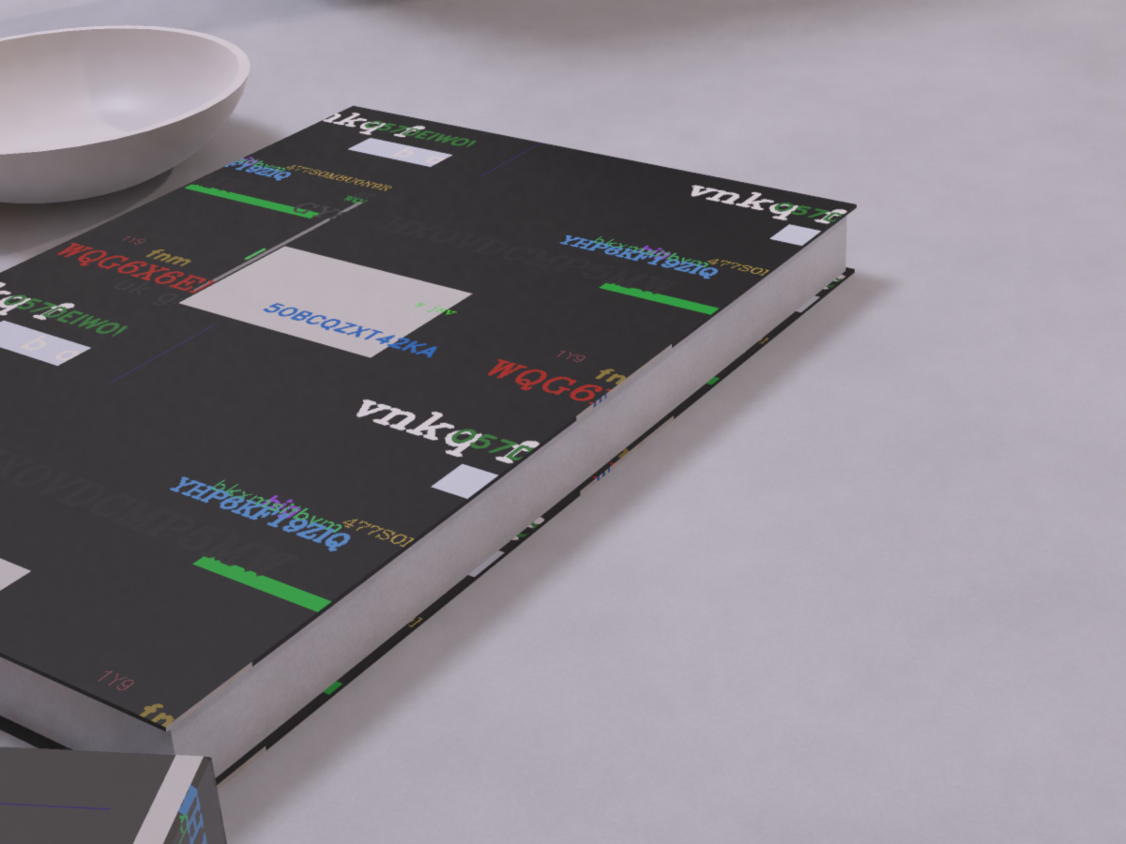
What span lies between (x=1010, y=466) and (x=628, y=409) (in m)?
0.079

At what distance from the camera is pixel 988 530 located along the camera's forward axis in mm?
357

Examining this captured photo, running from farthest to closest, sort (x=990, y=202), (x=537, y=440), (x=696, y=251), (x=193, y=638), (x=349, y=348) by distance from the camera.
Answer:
(x=990, y=202)
(x=696, y=251)
(x=349, y=348)
(x=537, y=440)
(x=193, y=638)

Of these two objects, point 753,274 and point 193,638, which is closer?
point 193,638

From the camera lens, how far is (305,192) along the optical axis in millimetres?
478

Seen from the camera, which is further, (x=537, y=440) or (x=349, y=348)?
(x=349, y=348)

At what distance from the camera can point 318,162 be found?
0.496 meters

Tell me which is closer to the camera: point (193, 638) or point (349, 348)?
point (193, 638)

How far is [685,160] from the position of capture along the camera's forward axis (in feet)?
1.753

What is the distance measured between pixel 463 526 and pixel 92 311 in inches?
4.89

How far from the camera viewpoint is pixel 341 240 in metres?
0.449

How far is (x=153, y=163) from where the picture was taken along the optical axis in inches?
20.23

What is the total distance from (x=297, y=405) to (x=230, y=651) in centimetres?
8.4

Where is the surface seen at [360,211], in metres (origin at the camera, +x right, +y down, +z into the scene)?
(-0.051, -0.053, 0.465)

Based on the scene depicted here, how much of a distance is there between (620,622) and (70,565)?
0.098 metres

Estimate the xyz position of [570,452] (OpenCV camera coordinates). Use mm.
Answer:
(2, 6, 371)

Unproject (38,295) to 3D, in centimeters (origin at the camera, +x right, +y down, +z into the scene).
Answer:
(-12.1, -2.9, 43.0)

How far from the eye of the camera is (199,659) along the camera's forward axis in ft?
0.989

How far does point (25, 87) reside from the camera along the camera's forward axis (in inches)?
22.87

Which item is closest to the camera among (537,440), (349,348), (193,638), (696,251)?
(193,638)

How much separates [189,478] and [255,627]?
5.4 centimetres

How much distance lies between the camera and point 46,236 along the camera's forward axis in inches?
20.02

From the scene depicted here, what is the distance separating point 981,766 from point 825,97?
1.046ft
